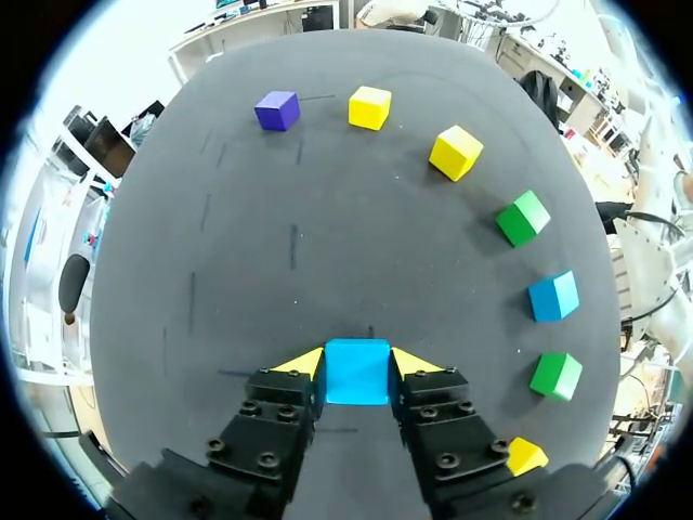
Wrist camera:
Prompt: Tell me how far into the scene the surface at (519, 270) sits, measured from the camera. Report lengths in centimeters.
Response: Somewhere near 14.8 cm.

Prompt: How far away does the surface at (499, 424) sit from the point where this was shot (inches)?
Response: Depth: 4.5 in.

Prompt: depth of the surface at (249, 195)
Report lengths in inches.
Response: That's 6.5 in.

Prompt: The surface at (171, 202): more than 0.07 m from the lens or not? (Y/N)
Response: Y.

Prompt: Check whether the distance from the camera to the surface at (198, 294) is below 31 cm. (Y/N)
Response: Y.

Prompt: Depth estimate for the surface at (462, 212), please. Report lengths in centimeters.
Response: Approximately 16.1 cm.

